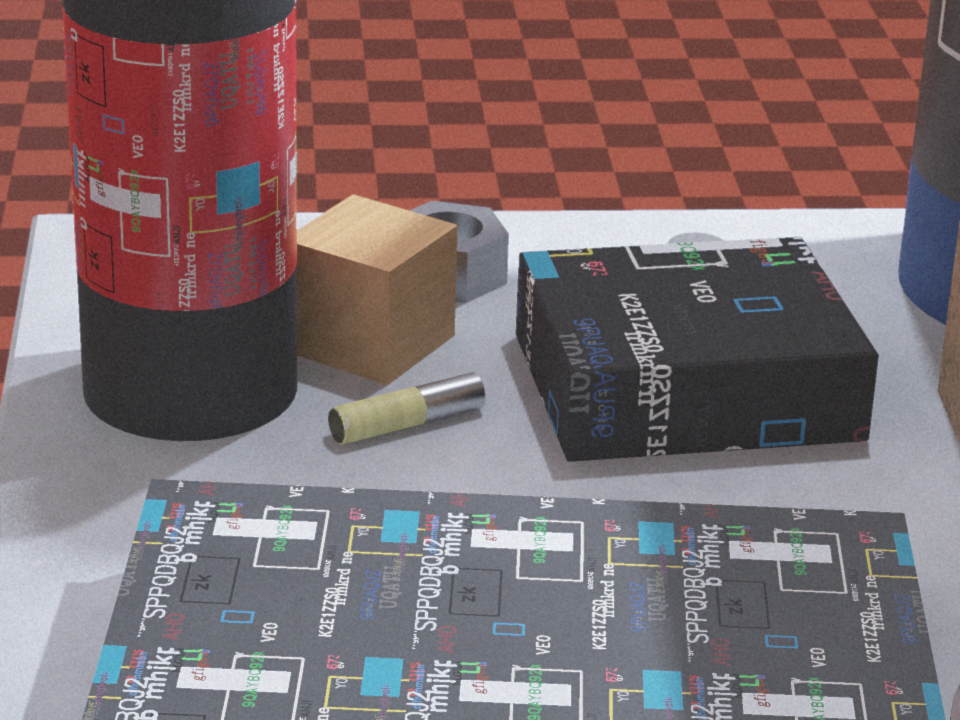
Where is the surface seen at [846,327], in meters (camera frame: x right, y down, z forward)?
(0.101, -0.009, 0.708)

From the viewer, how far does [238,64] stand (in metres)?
0.653

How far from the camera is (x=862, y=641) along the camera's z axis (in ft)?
1.919

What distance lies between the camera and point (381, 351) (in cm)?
72.6

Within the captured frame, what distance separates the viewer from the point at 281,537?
616mm

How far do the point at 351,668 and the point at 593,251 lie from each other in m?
0.210

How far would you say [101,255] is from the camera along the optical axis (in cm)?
68.1

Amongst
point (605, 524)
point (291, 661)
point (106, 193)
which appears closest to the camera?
point (291, 661)

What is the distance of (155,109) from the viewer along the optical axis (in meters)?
0.653

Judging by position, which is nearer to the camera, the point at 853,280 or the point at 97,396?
the point at 97,396

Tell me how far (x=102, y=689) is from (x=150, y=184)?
0.155m

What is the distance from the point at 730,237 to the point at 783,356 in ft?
0.439

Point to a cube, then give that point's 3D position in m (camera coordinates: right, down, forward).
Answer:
[374, 288], at (-0.029, -0.020, 0.718)

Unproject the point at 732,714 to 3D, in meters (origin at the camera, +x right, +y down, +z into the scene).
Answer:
(0.055, 0.077, 0.559)

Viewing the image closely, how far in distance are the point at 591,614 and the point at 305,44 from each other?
6.601ft

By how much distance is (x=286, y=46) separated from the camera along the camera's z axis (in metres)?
0.666

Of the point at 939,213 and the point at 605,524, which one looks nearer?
the point at 605,524

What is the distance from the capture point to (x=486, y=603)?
59.4cm
